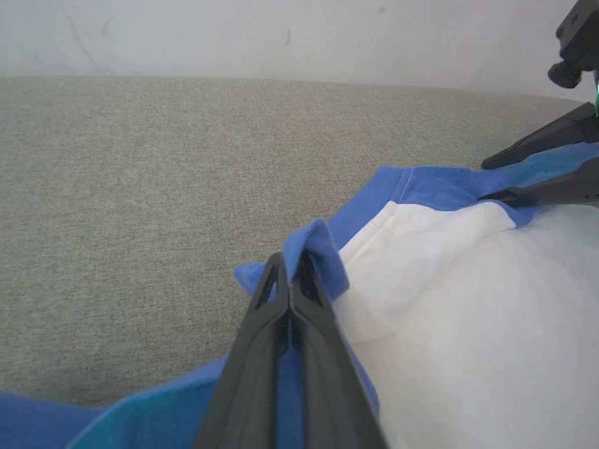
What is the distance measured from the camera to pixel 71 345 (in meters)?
0.136

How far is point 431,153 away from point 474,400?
0.661 ft

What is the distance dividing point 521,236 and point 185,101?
29.4cm

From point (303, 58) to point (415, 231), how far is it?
356 mm

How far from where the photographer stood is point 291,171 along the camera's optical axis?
0.230 metres

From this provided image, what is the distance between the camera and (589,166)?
187mm

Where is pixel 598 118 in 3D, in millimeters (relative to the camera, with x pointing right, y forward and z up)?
(201, 199, 72)

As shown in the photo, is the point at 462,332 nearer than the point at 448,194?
Yes

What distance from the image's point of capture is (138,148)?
8.78 inches

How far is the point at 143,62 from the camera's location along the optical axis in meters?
0.413

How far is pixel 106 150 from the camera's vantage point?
217mm

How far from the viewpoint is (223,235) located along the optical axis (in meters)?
0.184

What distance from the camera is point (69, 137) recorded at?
221 mm

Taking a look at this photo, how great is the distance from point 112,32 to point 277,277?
443 mm

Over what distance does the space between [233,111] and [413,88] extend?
0.219 m

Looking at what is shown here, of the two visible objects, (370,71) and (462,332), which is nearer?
(462,332)

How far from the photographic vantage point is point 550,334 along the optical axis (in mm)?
178

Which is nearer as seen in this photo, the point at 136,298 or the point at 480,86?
the point at 136,298

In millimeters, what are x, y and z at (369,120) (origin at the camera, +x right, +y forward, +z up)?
(67, 300, 101)

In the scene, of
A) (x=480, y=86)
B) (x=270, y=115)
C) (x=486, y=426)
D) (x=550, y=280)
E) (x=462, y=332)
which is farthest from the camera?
(x=480, y=86)

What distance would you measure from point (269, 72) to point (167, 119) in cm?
25.8

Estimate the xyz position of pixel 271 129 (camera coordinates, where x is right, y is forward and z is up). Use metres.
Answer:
(-0.023, 0.264, 0.080)

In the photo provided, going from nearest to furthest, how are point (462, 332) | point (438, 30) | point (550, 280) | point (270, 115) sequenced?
1. point (462, 332)
2. point (550, 280)
3. point (270, 115)
4. point (438, 30)
